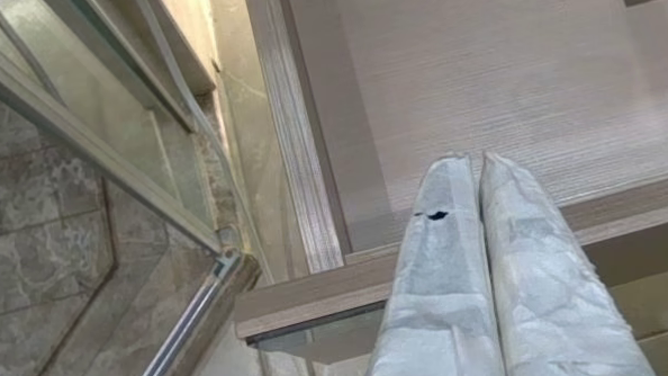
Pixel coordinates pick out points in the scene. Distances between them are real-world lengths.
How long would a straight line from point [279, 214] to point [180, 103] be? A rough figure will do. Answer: 14 centimetres
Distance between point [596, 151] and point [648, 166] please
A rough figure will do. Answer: 3 centimetres
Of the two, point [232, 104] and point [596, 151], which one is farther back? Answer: point [232, 104]
